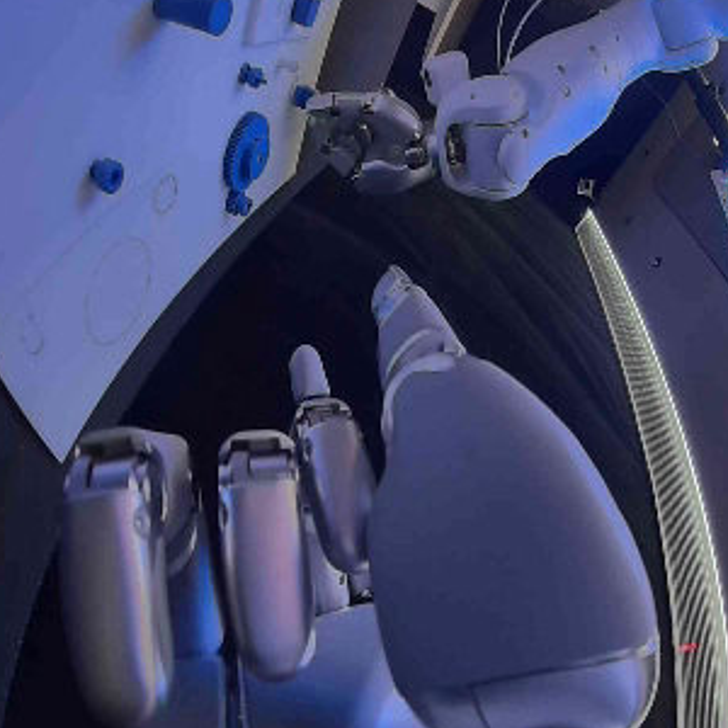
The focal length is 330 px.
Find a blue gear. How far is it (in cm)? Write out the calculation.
Position in the image: (248, 149)
Edge pixels: (228, 208), (260, 114)
Span in pixels = sqrt((260 - 228)**2 + (208 - 114)**2) = 99 px
True span ~ 7.4 cm
Depth = focal length * true span / span in pixels = 330 * 7.4 / 99 = 24.7 cm
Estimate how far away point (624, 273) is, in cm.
201.1
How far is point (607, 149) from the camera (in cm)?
234.0
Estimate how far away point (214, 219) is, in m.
0.250
